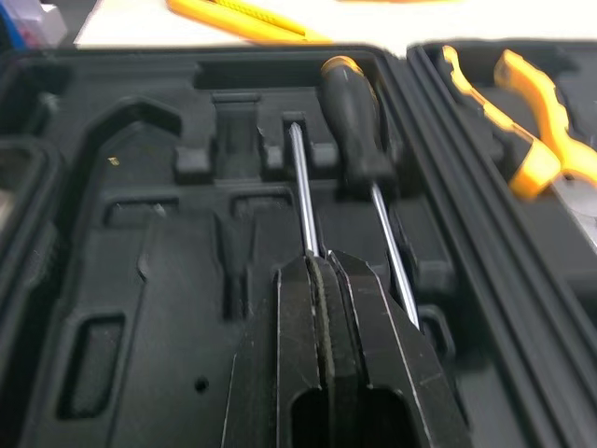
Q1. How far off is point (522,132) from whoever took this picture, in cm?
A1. About 14.5 cm.

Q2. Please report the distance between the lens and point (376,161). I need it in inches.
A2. About 5.6 in.

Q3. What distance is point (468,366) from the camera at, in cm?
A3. About 9.6 cm.

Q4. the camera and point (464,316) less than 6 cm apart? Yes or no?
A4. No.

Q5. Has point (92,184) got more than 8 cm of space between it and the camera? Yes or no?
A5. Yes.

